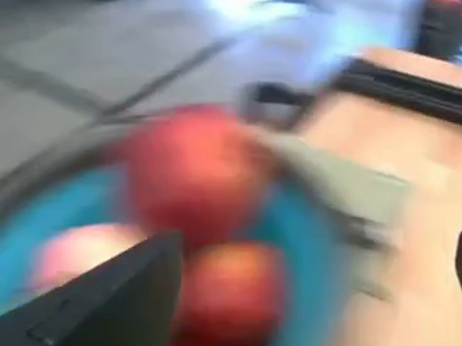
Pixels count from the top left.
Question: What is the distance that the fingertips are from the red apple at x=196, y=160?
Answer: Something like 12.5 cm.

